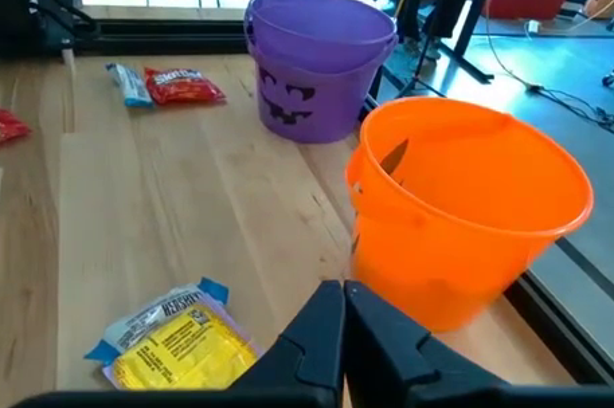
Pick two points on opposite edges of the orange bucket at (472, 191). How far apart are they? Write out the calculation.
Physical size ≈ 11.9 cm
Edge pixels: (360, 144), (531, 262)
Size in pixels = √((531 - 360)² + (262 - 144)²) = 208 px
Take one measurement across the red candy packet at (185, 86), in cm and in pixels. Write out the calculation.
Physical size ≈ 7.5 cm
Edge pixels: (147, 86), (215, 86)
Size in pixels = 215 - 147 = 68 px
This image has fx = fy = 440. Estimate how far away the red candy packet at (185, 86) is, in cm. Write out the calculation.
Depth = focal length · physical size / size in pixels = 440 · 7.5 / 68 = 48.5 cm
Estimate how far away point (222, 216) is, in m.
0.367
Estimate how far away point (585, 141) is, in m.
2.446
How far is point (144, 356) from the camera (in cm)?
24.0
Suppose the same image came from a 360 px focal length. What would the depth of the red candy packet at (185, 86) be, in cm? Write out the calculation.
Depth = focal length · physical size / size in pixels = 360 · 7.5 / 68 = 39.7 cm
